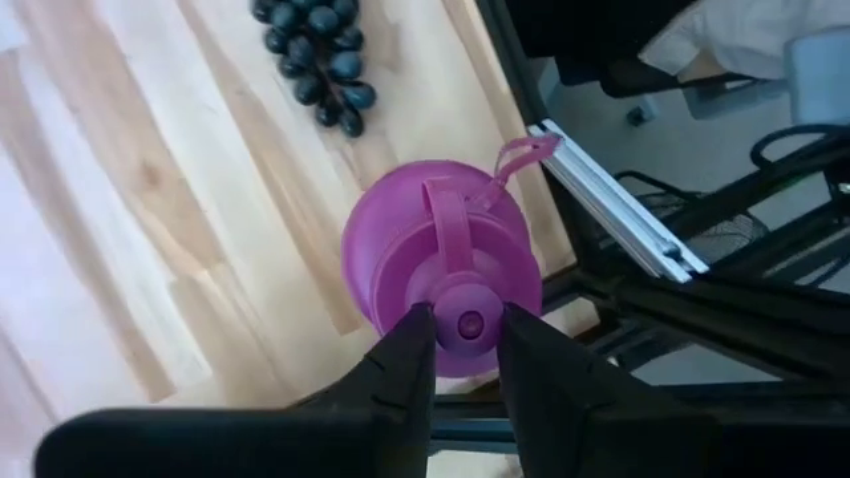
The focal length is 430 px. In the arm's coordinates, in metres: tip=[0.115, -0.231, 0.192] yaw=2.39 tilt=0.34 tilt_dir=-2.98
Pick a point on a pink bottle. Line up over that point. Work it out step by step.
Pink bottle: pixel (434, 237)
Going straight down, the gripper lands at: (468, 318)
Gap right in the picture ≈ -0.007 m
Gap up in the picture ≈ 0.021 m
Picture right, in the arm's axes = (cos(yaw), sin(yaw)) = (cos(2.39), sin(2.39)) = (-0.731, 0.683)
Picture up, in the arm's axes = (-sin(yaw), cos(yaw)) = (-0.683, -0.731)
Move = gap right × picture right + gap up × picture up = -0.007 × (-0.731, 0.683) + 0.021 × (-0.683, -0.731) = (-0.009, -0.020) m
Goal = tip + move = (0.115, -0.231) + (-0.009, -0.020) = (0.106, -0.251) m
Length of the move = √((-0.009)² + (-0.020)²) = 0.022 m
Lined up to begin with (within 0.02 m)? 0.022 ≥ 0.02, so no
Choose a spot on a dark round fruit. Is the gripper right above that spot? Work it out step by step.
Dark round fruit: pixel (323, 21)
Going straight down, the gripper lands at: (468, 318)
Gap right in the picture ≈ -0.039 m
Gap up in the picture ≈ 0.136 m
Picture right, in the arm's axes = (cos(yaw), sin(yaw)) = (cos(2.39), sin(2.39)) = (-0.731, 0.683)
Picture up, in the arm's axes = (-sin(yaw), cos(yaw)) = (-0.683, -0.731)
Move = gap right × picture right + gap up × picture up = -0.039 × (-0.731, 0.683) + 0.136 × (-0.683, -0.731) = (-0.064, -0.126) m
Goal = tip + move = (0.115, -0.231) + (-0.064, -0.126) = (0.051, -0.357) m
Length of the move = √((-0.064)² + (-0.126)²) = 0.141 m
Lined up (within 0.02 m)? 0.141 ≥ 0.02, so no
